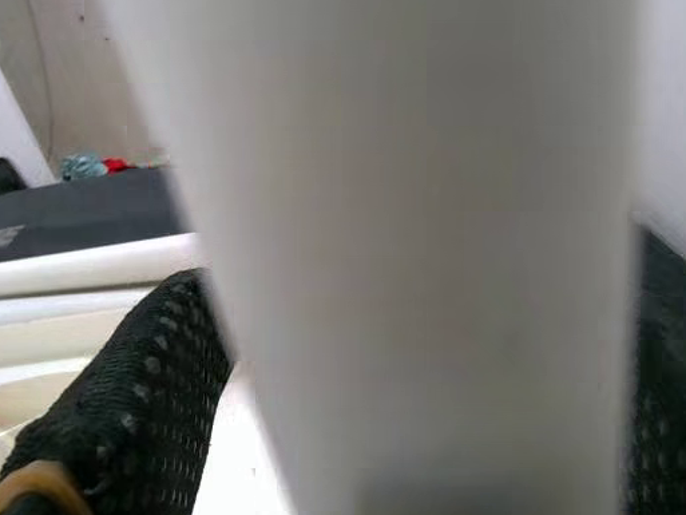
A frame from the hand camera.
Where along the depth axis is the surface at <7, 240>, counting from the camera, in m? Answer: 0.694
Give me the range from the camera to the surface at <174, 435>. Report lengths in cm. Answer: 6.7
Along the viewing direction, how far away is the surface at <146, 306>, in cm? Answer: 7.7
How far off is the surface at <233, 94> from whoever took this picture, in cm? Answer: 5.4
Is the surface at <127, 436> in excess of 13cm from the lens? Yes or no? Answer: No
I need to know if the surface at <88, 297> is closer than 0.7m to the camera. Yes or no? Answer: Yes
